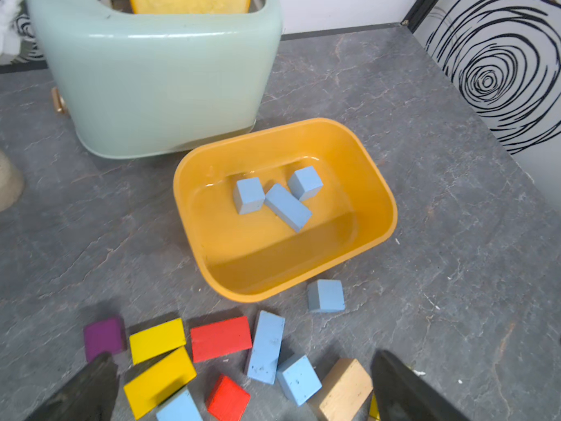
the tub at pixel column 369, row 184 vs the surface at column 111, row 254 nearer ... surface at column 111, row 254
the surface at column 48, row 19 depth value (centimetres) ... 17.7
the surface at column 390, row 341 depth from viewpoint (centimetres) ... 35.2
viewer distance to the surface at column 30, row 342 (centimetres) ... 22.8
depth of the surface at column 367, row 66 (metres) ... 0.552
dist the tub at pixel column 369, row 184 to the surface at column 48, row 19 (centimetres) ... 35.7
